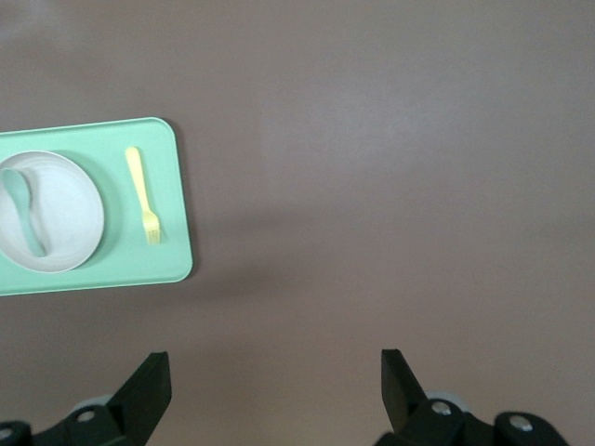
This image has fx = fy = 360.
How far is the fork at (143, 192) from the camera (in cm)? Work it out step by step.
True size ≈ 15.9 cm
Edges: (131, 146), (156, 243)
Size in pixels = √((156 - 131)² + (243 - 146)²) = 100 px
Distance = focal length × true size / size in pixels = 360 × 15.9 / 100 = 57.2 cm
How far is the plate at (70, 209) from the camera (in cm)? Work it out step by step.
True size ≈ 19.7 cm
Edges: (52, 152), (52, 272)
Size in pixels = 272 - 152 = 120 px
Distance = focal length × true size / size in pixels = 360 × 19.7 / 120 = 59.1 cm
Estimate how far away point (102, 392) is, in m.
0.638
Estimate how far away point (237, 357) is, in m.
0.618
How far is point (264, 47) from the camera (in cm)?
53.9
